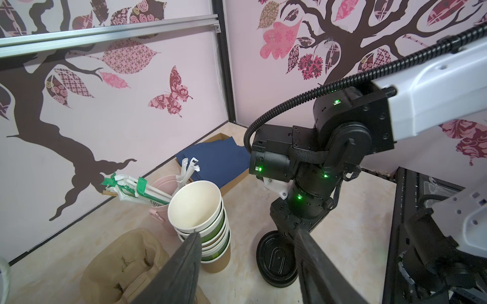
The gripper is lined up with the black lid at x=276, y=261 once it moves 0.067m to the right and 0.282m down.
